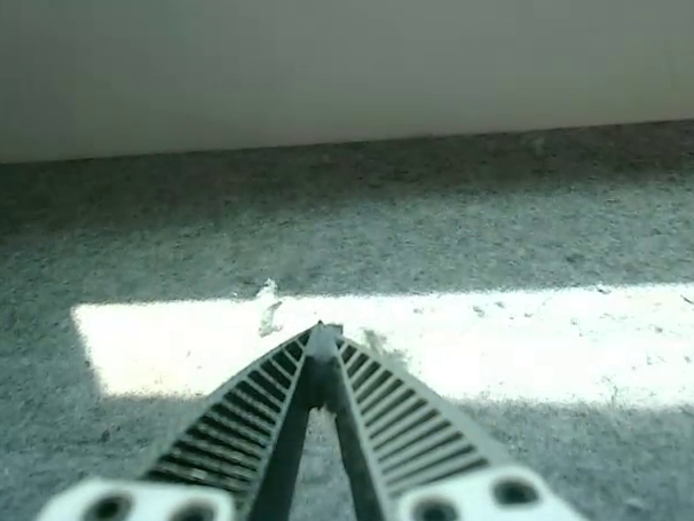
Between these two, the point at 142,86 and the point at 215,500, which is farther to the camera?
the point at 142,86

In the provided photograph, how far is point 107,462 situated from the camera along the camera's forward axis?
23.8 centimetres

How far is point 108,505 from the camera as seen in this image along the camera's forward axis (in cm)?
7.4

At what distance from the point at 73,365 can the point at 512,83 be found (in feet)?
1.25

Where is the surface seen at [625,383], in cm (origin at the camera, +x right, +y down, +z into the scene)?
(13.1, 5.8, 24.5)

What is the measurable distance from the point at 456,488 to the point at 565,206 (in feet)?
1.07

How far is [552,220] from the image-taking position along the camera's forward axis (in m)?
0.35

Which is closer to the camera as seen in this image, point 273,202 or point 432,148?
point 273,202

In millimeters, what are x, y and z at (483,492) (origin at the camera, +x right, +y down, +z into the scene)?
(19, 33, 74)

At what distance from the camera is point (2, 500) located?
22.7 centimetres

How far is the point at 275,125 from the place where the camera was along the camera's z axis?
0.47m

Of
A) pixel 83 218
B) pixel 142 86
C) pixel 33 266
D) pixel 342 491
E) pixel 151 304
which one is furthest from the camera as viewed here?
pixel 142 86

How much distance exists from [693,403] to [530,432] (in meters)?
0.08

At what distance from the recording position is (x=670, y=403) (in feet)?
0.77

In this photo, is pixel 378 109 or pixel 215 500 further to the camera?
pixel 378 109

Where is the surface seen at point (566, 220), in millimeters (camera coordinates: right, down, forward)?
(148, -27, 348)

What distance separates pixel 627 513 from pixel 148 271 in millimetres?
295

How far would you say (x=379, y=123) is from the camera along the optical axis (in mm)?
458

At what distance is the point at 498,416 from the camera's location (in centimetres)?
23.7

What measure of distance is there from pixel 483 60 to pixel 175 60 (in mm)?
254

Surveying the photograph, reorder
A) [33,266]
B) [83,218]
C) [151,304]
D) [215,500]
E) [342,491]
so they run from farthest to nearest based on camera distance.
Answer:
[83,218] > [33,266] > [151,304] > [342,491] > [215,500]

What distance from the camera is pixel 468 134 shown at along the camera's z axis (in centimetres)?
45.9

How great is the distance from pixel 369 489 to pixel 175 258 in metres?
0.30
